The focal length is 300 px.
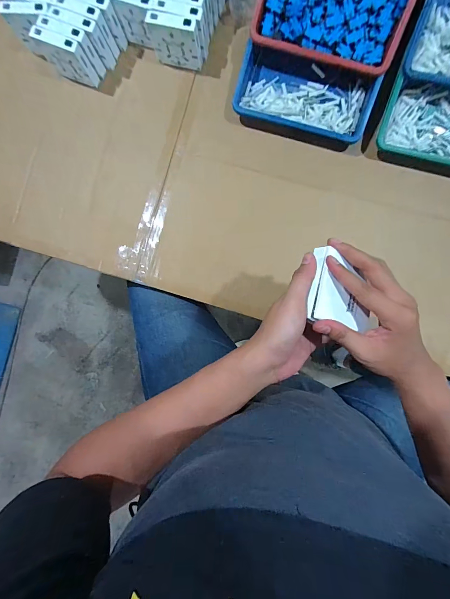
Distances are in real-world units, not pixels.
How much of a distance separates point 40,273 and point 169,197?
104.9cm

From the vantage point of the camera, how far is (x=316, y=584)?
0.159 meters

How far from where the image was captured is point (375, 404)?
53.8 centimetres

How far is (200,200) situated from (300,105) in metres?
0.245

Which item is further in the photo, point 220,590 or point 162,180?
point 162,180

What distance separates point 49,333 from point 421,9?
5.019 ft

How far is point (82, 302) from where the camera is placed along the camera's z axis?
1.320 metres

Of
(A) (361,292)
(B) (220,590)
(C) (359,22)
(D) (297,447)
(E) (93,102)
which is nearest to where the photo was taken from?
(B) (220,590)

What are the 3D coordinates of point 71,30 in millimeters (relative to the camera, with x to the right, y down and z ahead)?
(-260, -457, 503)

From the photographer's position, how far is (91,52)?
20.93 inches

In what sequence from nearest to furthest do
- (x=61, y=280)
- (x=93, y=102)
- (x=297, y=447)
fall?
(x=297, y=447) → (x=93, y=102) → (x=61, y=280)

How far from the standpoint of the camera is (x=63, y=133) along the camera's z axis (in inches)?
23.78

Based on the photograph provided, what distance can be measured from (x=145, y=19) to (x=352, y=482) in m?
0.704

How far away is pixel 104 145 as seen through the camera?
23.52 inches

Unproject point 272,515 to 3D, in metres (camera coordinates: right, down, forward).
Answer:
(0.030, 0.134, 0.184)

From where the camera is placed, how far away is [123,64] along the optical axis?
582 millimetres

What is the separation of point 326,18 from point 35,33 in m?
0.489

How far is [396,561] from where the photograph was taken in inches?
6.97

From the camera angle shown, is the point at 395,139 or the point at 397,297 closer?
the point at 397,297

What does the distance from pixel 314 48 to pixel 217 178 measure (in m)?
0.259

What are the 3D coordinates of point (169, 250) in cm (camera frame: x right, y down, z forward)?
(-10.9, -9.8, 58.7)

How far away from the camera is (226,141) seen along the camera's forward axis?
580 mm

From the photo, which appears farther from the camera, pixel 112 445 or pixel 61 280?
pixel 61 280
